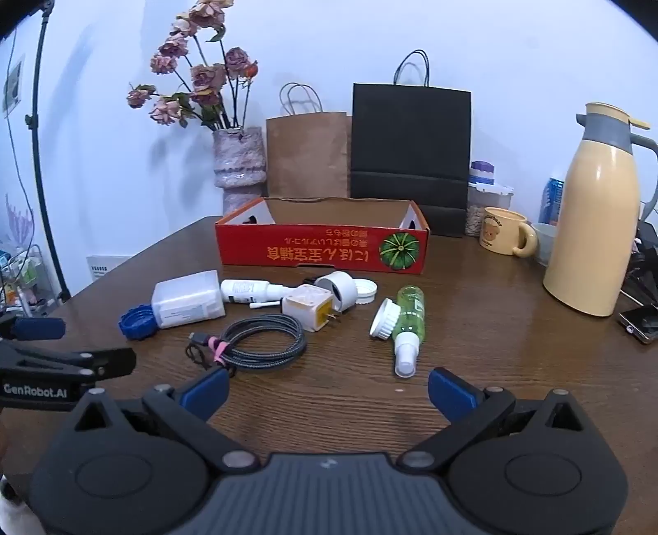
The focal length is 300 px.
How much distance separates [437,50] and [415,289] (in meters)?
0.628

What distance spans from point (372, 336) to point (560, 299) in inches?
12.14

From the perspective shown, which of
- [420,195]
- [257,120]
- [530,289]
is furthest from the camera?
[257,120]

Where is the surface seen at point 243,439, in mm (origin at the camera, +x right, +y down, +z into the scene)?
(-63, 104, 201)

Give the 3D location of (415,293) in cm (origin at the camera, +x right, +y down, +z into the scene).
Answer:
(9.5, -0.5, 33.2)

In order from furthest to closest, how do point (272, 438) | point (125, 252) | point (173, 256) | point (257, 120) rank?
point (125, 252) → point (257, 120) → point (173, 256) → point (272, 438)

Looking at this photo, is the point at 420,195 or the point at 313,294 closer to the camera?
the point at 313,294

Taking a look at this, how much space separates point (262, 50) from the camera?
0.591 metres

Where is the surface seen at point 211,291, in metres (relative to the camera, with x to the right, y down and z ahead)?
(-0.133, -0.007, 0.327)

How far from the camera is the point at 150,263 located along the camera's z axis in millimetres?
513

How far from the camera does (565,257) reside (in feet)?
1.146

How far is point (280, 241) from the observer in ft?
1.479

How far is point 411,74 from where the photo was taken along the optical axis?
1.862 feet

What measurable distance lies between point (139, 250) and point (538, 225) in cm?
123.9

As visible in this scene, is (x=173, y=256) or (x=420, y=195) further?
(x=420, y=195)

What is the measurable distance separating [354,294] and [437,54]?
2.117ft

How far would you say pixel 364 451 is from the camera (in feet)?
0.633

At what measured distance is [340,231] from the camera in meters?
0.429

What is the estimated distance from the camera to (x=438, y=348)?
11.55 inches

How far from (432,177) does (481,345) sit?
1.368 ft

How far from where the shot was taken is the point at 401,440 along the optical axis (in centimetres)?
20.1

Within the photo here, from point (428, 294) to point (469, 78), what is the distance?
0.576m

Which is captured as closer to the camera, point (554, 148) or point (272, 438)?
point (272, 438)
